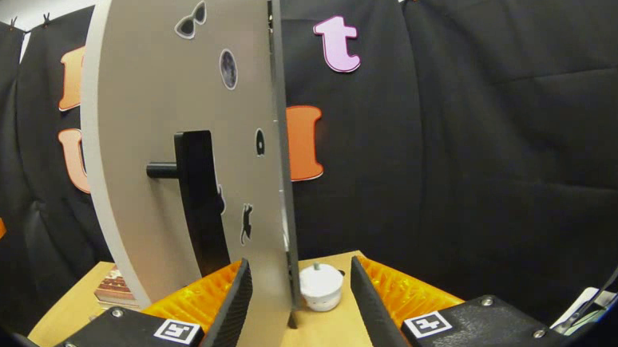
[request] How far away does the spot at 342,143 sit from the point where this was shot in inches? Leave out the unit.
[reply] 17.4
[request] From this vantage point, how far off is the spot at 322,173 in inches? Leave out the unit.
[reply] 17.4
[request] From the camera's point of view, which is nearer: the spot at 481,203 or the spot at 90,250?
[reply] spot at 481,203
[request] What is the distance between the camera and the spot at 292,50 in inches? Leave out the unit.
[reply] 15.4
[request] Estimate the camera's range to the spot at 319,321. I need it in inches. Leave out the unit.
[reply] 10.9
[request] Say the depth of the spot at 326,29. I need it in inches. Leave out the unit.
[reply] 15.6
